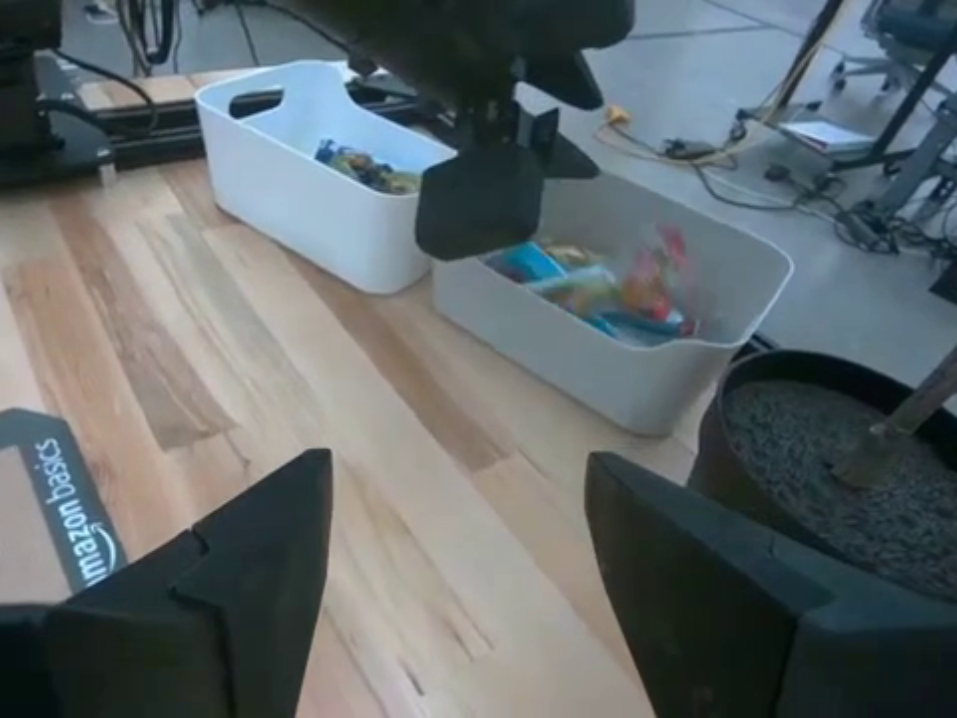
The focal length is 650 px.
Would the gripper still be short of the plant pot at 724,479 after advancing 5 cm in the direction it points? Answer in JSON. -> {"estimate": true}
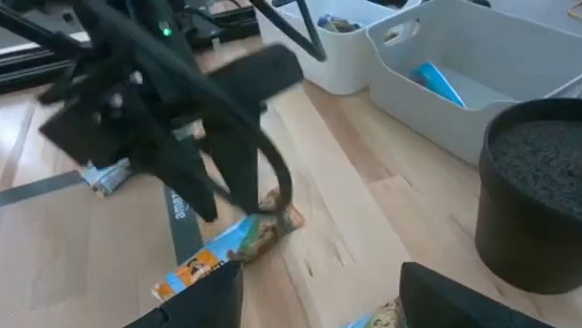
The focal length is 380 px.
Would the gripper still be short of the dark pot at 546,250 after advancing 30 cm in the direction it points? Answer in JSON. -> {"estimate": false}
